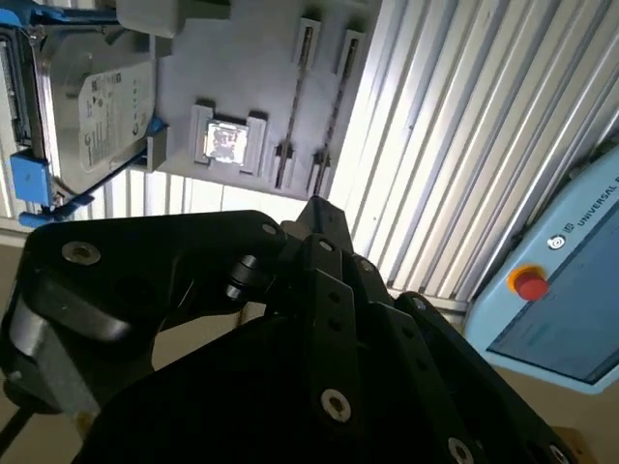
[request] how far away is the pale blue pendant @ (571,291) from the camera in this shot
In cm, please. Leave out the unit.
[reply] 41.1
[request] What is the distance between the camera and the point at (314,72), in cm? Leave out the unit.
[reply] 32.3
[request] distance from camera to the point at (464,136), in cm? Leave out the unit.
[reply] 35.8
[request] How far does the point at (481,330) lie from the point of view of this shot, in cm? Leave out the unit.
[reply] 43.7
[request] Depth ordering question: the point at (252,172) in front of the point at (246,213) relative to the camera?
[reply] no
